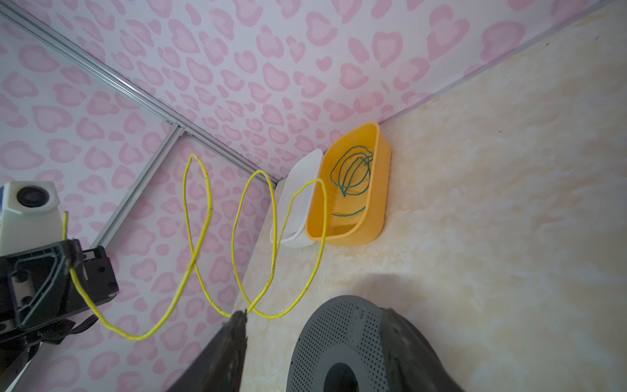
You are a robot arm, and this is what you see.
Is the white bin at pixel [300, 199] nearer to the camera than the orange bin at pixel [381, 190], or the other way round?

Looks like the orange bin.

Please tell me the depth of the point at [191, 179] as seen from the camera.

That's 777 mm.

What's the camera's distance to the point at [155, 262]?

Roughly 670 mm.

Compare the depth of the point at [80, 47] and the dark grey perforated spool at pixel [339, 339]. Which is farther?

Farther: the point at [80, 47]

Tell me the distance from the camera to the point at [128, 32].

It's roughly 554 mm from the lens.

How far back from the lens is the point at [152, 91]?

The camera is 701 mm from the point at [152, 91].

